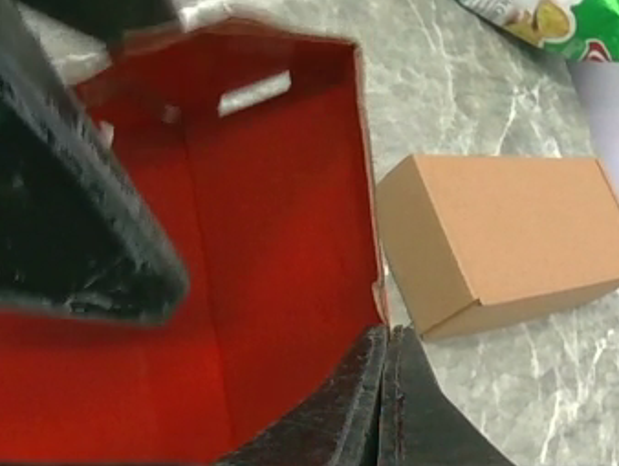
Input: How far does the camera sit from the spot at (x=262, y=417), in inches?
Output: ~6.9 in
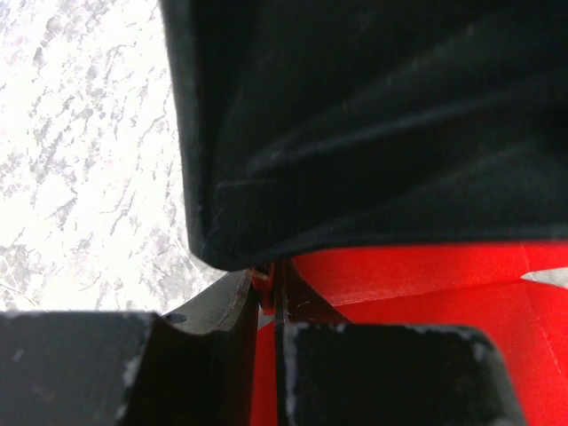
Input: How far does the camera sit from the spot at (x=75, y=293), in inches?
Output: ~6.3 in
